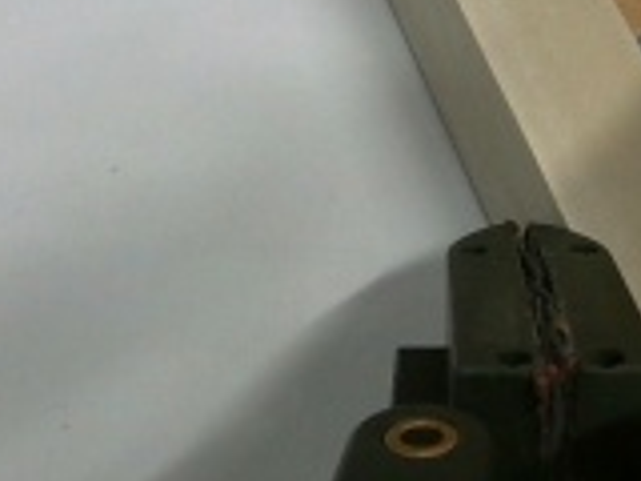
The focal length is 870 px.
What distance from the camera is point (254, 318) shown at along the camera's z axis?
0.111 metres

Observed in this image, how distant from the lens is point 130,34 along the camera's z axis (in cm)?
13.1

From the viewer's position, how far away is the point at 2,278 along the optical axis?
4.36 inches

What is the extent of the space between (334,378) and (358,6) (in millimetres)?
58

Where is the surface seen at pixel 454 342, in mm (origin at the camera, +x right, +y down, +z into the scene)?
(13, 10, 82)

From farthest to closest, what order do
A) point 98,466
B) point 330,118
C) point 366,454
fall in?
1. point 330,118
2. point 98,466
3. point 366,454

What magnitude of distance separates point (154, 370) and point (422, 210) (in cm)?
4.1

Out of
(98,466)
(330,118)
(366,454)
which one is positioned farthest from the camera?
(330,118)

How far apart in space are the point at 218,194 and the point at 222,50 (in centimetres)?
2.5

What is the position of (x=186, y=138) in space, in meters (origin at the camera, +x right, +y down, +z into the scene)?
(-0.018, -0.014, 0.123)

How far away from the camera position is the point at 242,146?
0.404 feet

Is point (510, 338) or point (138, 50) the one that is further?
point (138, 50)

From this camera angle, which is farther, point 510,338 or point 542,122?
point 542,122

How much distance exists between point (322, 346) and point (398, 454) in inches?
1.57

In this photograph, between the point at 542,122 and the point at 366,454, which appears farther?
the point at 542,122

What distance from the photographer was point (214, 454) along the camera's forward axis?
0.102 meters

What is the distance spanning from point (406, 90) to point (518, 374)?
0.054m

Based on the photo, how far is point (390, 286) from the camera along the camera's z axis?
0.376ft

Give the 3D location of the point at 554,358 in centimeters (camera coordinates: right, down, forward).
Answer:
(2.3, 1.1, 8.1)

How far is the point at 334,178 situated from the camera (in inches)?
4.81

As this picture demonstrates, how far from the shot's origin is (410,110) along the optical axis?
118 mm

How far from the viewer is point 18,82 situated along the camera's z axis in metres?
0.125
